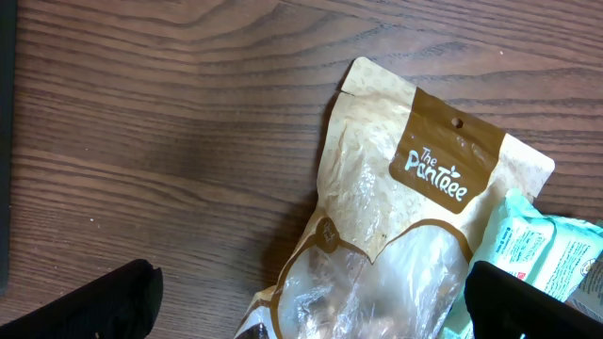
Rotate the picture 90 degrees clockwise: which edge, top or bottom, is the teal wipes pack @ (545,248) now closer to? Bottom
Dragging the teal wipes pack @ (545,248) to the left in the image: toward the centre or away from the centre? Toward the centre
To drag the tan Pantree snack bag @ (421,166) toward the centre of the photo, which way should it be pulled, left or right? Left
